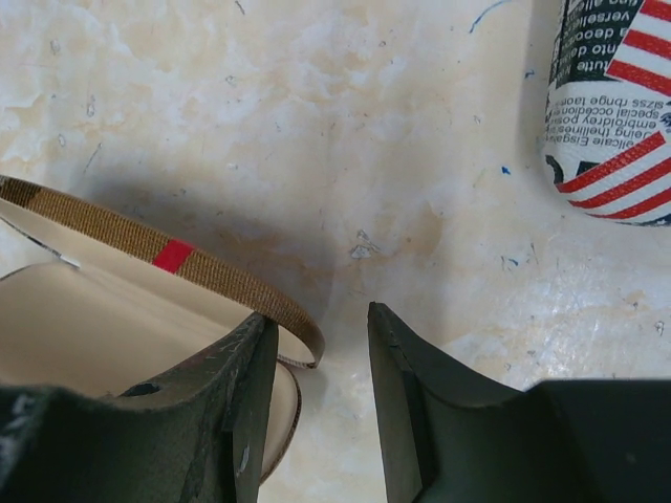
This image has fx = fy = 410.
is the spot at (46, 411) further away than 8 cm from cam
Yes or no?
no
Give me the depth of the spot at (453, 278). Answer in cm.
16.1 cm
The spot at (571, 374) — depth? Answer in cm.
15.2 cm
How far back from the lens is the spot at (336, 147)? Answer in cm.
17.0 cm
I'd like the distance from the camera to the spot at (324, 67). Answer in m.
0.169 m
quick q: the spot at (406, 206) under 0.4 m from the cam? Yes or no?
yes
